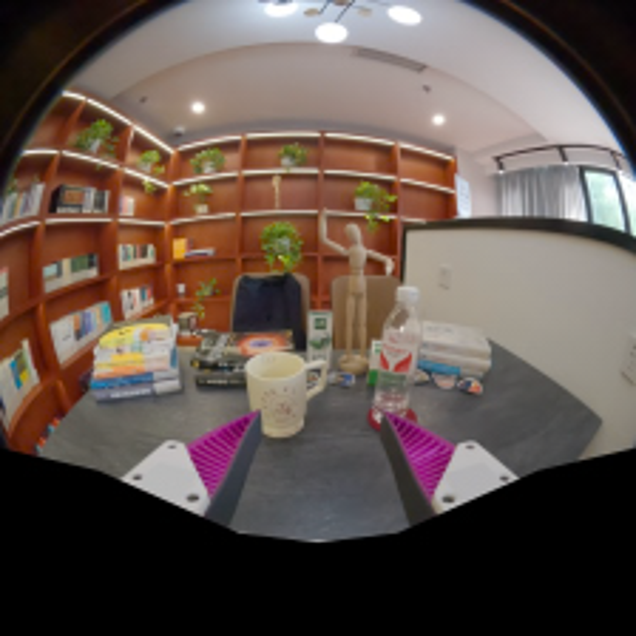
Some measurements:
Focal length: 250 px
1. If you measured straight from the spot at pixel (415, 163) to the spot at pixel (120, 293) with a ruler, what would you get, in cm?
323 cm
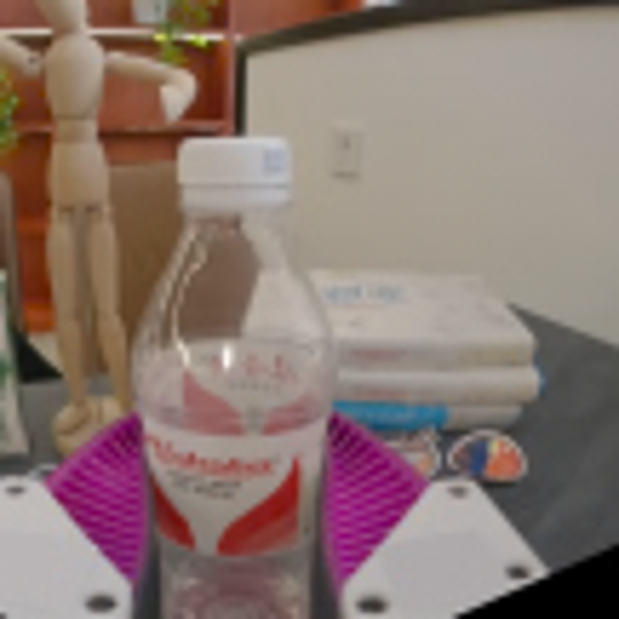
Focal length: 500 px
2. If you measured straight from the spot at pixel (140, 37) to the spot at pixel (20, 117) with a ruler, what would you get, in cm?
68 cm
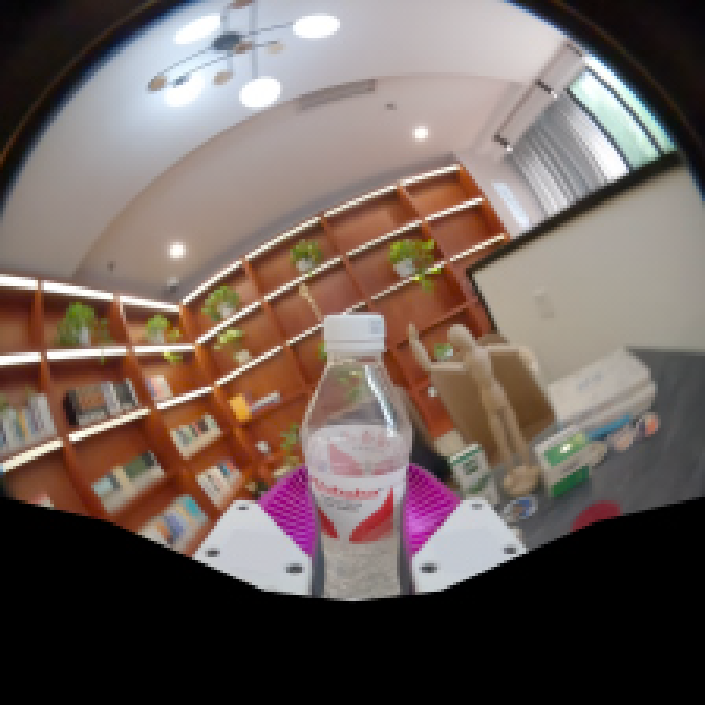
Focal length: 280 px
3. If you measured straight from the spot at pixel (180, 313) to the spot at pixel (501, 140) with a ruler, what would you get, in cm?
373 cm
